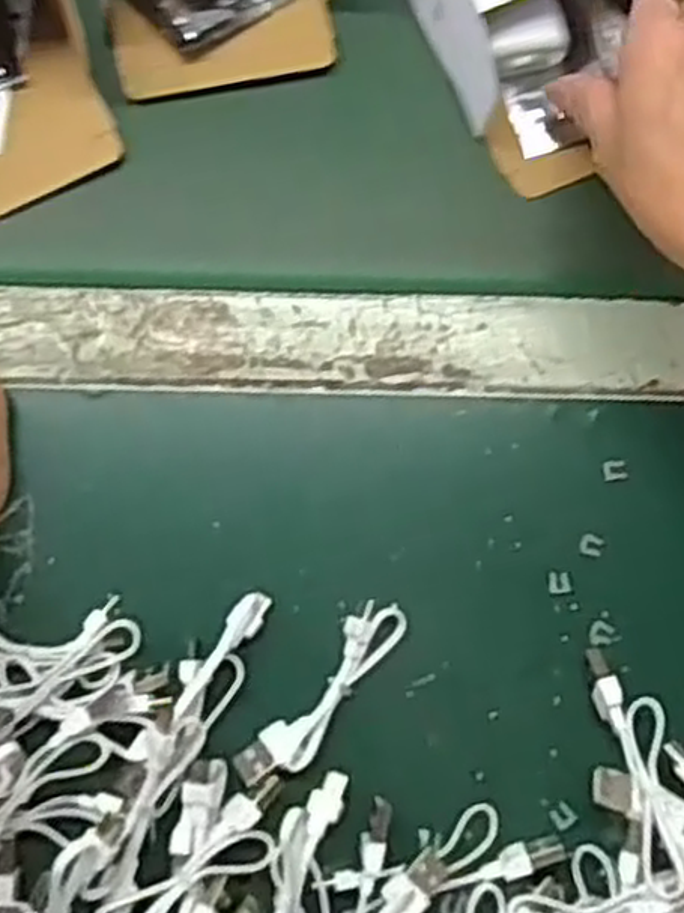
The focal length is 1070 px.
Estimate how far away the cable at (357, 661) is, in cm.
38.7
